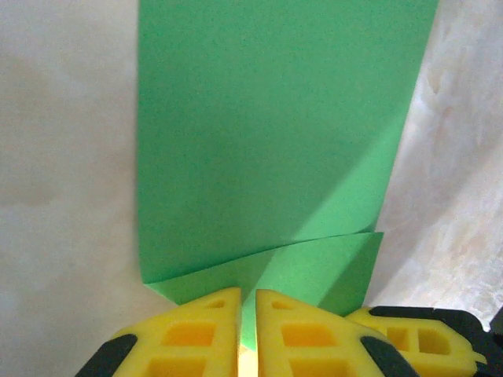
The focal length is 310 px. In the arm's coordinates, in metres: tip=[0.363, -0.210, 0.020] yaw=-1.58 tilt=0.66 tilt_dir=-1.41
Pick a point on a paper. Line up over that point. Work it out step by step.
Paper: pixel (275, 133)
Going straight down, the gripper lands at: (239, 295)
Error right in the picture ≈ 0.012 m
Error up in the picture ≈ 0.050 m
Picture right, in the arm's axes = (cos(yaw), sin(yaw)) = (cos(-1.58), sin(-1.58)) = (-0.009, -1.000)
Picture up, in the arm's axes = (-sin(yaw), cos(yaw)) = (1.000, -0.009)
Move = error right × picture right + error up × picture up = 0.012 × (-0.009, -1.000) + 0.050 × (1.000, -0.009) = (0.050, -0.012) m
Goal = tip + move = (0.363, -0.210) + (0.050, -0.012) = (0.413, -0.222) m
Distance to move = √(0.050² + (-0.012)²) = 0.051 m
Already lined up (within 0.02 m)? 0.051 ≥ 0.02, so no
